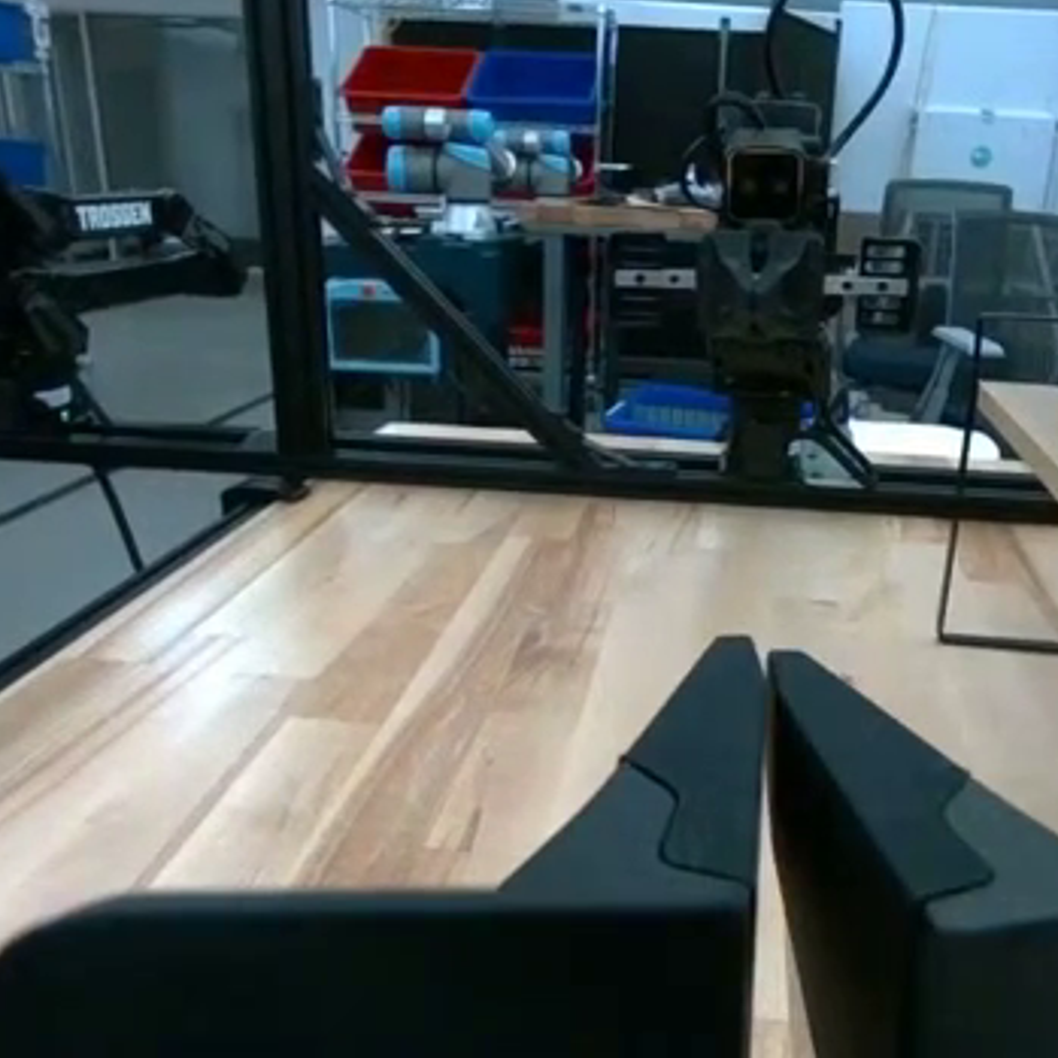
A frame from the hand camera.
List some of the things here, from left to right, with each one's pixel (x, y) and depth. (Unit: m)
1. red plastic bin: [383, 77]; 3.569 m
2. blue plastic bin: [513, 86]; 3.336 m

